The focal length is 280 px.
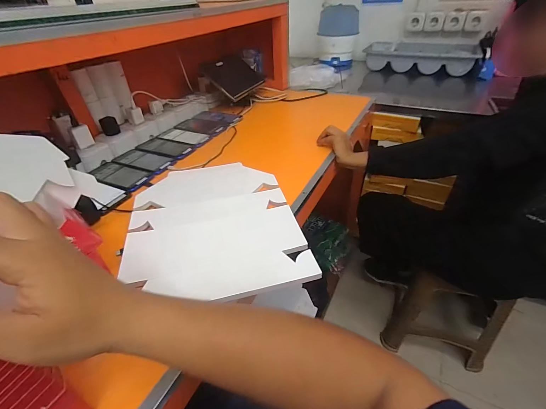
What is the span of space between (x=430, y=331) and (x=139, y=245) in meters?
1.159

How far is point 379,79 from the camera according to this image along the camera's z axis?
144.1cm

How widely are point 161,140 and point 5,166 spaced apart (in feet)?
1.483

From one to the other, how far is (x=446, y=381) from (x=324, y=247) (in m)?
0.704

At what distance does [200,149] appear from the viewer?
2.416 ft

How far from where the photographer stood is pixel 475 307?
1.205 m

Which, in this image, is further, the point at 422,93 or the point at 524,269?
the point at 422,93

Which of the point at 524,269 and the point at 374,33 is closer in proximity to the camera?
the point at 524,269

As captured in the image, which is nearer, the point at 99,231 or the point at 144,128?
the point at 99,231

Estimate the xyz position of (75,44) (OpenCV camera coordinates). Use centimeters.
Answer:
(-33.6, -27.3, 47.1)

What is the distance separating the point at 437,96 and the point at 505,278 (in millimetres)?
976

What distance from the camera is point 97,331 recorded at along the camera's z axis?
189 mm

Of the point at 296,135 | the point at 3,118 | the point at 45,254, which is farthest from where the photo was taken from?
the point at 296,135

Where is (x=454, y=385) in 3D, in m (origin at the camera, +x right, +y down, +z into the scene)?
(0.725, 0.726, 1.108)

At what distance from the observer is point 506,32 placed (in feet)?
2.144

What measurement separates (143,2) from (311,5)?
3.669ft

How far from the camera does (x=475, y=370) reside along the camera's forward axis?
108.3 centimetres

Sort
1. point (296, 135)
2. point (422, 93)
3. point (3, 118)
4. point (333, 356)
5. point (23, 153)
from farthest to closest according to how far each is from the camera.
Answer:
point (422, 93), point (296, 135), point (3, 118), point (23, 153), point (333, 356)

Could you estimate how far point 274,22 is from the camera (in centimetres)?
101.0

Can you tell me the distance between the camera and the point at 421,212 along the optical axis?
963 mm

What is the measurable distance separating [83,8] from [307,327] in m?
0.945

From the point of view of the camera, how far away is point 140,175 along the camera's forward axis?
2.145 ft

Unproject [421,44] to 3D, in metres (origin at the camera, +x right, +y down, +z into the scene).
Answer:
(0.734, -0.788, 1.364)
